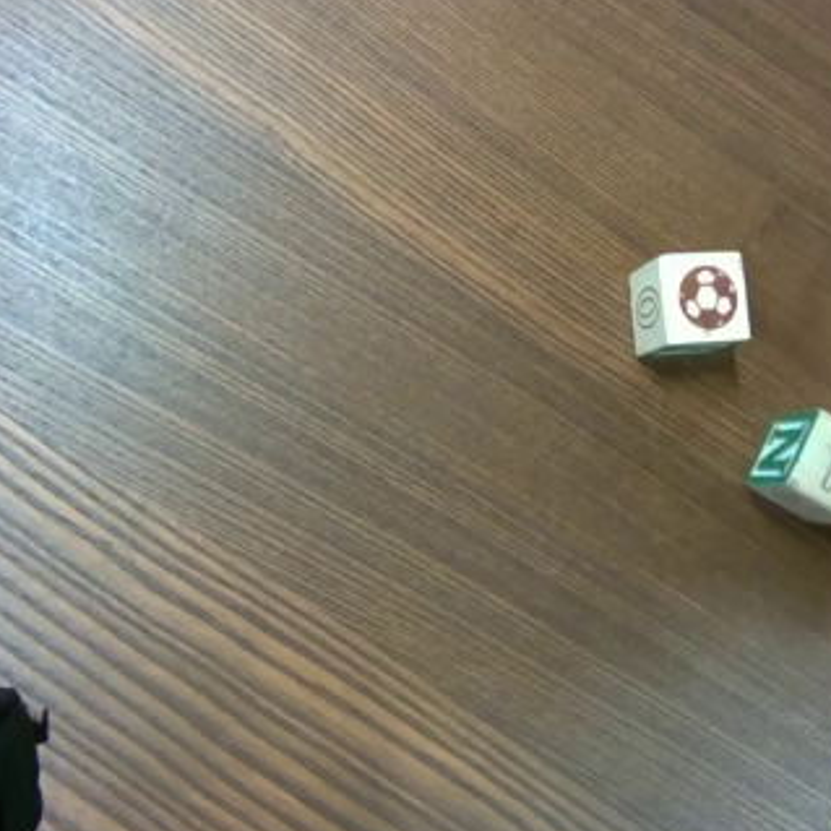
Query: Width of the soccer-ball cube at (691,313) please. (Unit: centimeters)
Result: 4
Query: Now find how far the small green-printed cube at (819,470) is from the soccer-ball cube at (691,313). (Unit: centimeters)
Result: 7
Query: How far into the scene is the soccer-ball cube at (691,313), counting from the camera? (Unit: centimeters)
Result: 28
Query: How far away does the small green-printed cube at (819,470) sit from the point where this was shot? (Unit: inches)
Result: 11
